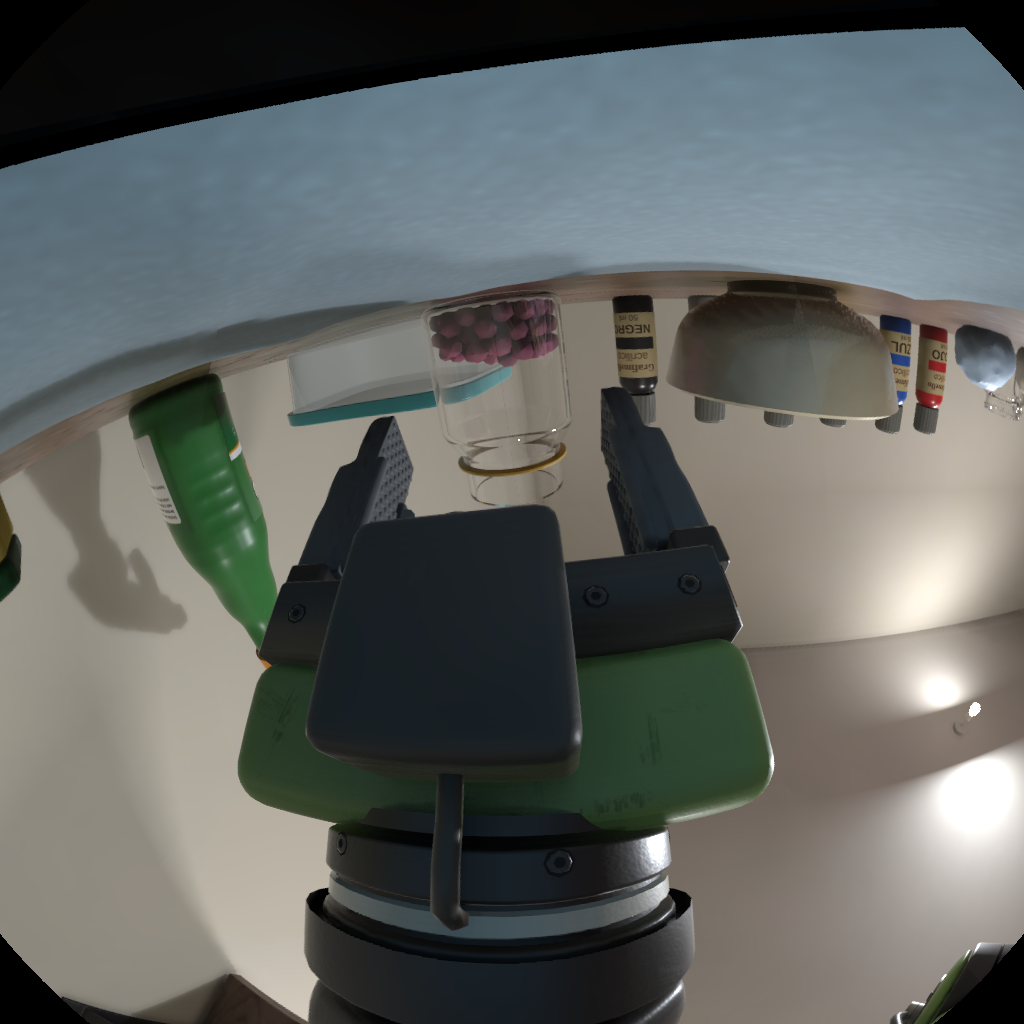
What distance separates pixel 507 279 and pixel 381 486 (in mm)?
77

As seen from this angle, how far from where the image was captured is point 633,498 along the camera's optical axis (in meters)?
0.101

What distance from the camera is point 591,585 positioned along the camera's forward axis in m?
0.071

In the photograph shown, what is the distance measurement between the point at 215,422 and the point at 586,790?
7.28 inches

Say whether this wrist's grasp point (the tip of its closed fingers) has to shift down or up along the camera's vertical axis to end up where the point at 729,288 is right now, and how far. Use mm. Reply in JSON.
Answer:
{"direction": "up", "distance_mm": 52}

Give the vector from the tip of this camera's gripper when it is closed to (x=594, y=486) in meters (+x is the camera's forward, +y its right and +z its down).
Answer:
(1.457, 0.342, -0.072)

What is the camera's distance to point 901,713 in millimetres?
1107

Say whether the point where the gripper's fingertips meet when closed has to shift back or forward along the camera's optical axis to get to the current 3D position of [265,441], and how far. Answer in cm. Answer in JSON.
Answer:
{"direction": "forward", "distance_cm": 19.9}

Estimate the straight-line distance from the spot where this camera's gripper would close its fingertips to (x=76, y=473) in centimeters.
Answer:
30.4

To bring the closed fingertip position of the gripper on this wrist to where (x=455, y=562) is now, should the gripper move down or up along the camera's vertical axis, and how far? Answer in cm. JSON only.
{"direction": "down", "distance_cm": 3.9}

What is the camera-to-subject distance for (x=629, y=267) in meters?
0.079

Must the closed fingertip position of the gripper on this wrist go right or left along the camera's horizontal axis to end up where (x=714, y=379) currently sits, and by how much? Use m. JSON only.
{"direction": "right", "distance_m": 0.069}

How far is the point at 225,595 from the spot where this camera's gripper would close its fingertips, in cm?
16.3

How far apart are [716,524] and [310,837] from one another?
1.687 m

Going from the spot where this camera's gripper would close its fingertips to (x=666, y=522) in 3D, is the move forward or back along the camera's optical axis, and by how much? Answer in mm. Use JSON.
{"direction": "back", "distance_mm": 63}

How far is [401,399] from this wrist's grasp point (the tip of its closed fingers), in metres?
0.080

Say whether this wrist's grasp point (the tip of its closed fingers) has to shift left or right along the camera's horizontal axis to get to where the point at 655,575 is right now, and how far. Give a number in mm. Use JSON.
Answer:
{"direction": "right", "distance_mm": 31}

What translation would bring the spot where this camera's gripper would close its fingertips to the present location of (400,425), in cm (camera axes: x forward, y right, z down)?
(46.0, -17.4, -10.6)

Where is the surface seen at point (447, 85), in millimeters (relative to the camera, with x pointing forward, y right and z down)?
(10, -3, -18)

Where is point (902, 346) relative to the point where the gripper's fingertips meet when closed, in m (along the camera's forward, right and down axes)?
(0.022, 0.295, -0.091)
